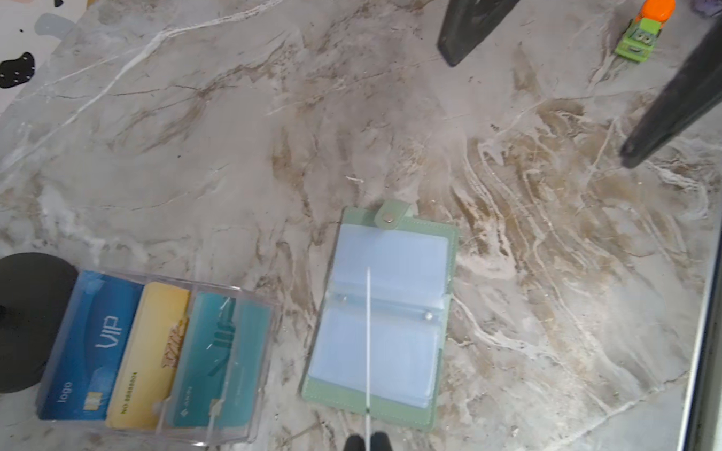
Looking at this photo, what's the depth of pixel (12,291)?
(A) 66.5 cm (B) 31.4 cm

B

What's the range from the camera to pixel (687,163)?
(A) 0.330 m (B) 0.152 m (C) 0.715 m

A

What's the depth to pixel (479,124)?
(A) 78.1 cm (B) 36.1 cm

B

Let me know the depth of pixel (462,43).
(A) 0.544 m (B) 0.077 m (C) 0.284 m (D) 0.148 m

D

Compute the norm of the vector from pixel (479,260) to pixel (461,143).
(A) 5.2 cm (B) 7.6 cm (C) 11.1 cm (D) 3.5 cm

C

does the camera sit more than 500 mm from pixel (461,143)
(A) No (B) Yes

A

